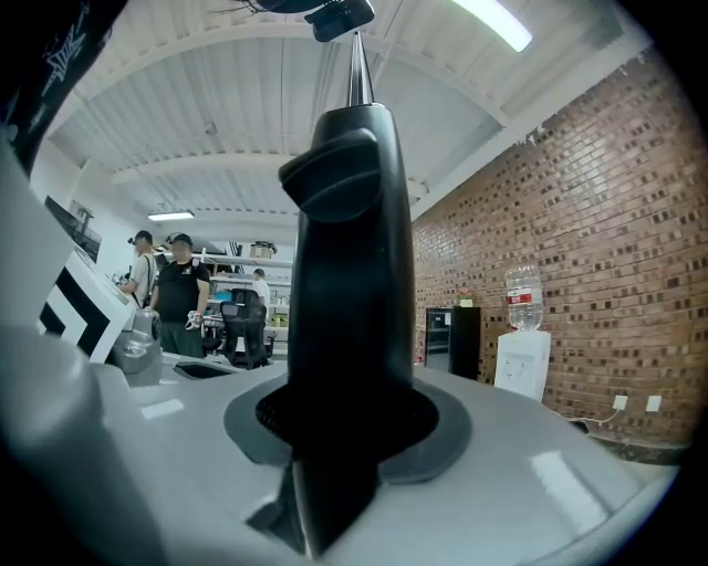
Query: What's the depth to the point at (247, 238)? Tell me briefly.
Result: Close to 8.3 ft.
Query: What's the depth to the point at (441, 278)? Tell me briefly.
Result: Close to 5.4 ft.
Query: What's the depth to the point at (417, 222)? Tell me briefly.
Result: Close to 6.7 ft.
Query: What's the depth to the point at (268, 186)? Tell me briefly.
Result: Close to 6.2 ft.
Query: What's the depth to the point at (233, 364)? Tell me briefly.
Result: Close to 3.8 ft.
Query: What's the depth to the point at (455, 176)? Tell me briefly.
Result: Close to 4.6 ft.
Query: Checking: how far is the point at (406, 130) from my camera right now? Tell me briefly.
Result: About 3.9 ft.
